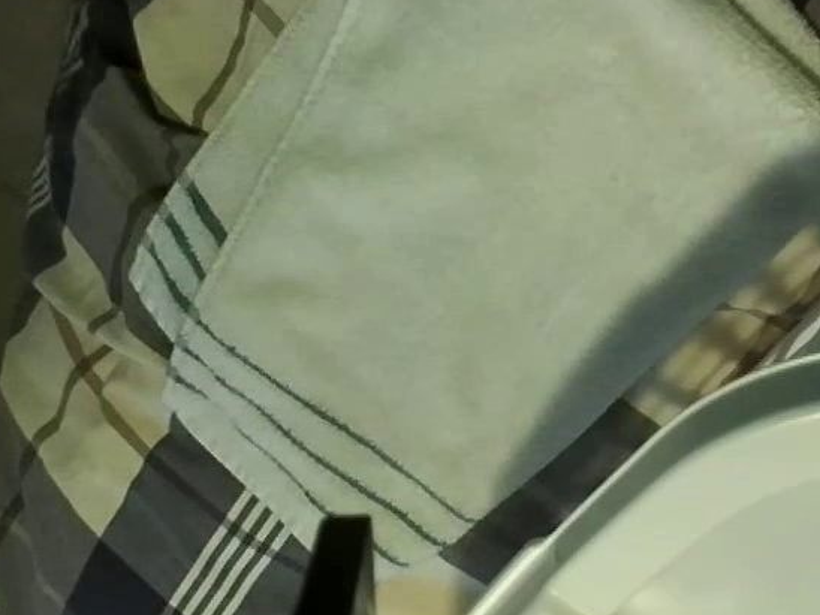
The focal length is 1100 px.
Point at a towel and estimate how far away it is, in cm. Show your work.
Location: (545, 127)
Opposite edges: (305, 5), (635, 379)
Span in pixels = √((635 − 305)² + (379 − 5)²) = 499 px
Real span ≈ 23.2 cm
Depth = focal length × real span / span in pixels = 1100 × 23.2 / 499 = 51.1 cm
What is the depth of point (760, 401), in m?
0.272
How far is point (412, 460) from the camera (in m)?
0.575
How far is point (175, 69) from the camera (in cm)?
59.9
